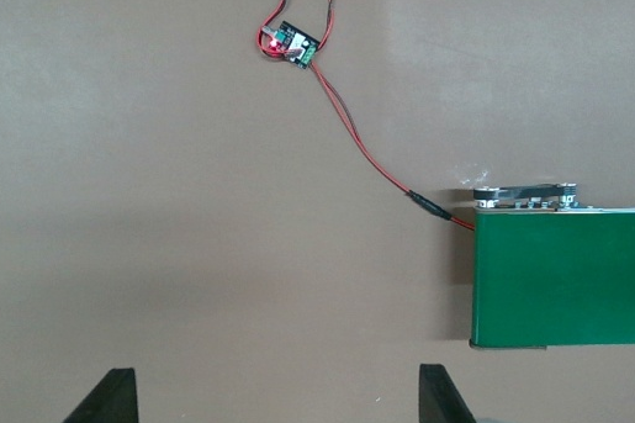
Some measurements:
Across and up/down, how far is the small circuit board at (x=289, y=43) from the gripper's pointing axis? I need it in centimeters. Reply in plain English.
It's 1.5 centimetres to the left and 20.1 centimetres up.
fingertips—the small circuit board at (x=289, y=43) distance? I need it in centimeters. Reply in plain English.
Distance is 44.3 centimetres.
